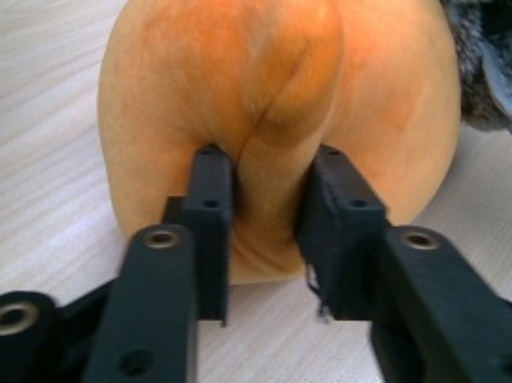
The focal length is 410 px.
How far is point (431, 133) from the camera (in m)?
0.107
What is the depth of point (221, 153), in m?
0.096
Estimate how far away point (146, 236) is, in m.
0.070
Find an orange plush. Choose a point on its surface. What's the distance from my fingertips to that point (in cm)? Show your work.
Where the fingertips would meet: pixel (265, 184), depth ≈ 11.4 cm
Orange plush: pixel (282, 53), depth ≈ 8.3 cm
Forward = object depth - fingertip depth = 8.3 - 11.4 = -3.1 cm
Right of the fingertips ≈ 0.1 cm
Down from the fingertips ≈ -2.8 cm
Total distance = √(forward² + right² + down²) = √((-3.1)² + 0.1² + (-2.8)²) = 4.2 cm
